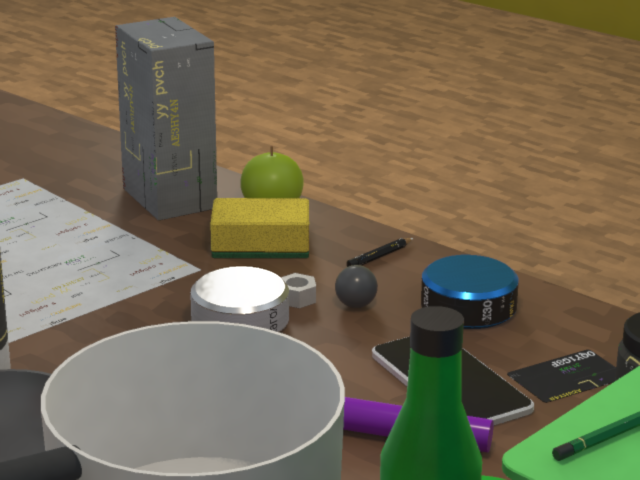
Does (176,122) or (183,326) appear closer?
(183,326)

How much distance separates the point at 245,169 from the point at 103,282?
0.688 feet

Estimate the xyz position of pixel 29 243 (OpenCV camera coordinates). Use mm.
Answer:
(-280, 3, 1523)

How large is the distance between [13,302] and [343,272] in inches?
11.64

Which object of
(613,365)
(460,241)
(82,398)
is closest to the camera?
(82,398)

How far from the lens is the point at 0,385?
122.3 cm

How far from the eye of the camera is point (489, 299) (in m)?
1.36

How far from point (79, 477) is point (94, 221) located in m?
0.61

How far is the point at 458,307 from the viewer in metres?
1.36

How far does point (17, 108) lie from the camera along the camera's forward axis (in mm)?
1863

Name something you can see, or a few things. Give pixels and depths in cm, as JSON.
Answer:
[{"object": "can", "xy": [241, 298], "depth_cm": 134.4}, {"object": "card", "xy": [565, 375], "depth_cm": 129.8}]

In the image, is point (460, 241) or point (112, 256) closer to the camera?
point (112, 256)

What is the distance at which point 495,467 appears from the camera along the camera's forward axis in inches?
46.23

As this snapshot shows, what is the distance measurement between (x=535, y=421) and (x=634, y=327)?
0.461 feet

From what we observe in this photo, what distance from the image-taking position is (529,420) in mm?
1235

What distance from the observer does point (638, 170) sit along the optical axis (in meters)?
3.37

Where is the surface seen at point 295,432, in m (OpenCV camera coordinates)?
(-0.018, 0.138, 1.137)

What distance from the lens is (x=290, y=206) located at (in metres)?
1.52
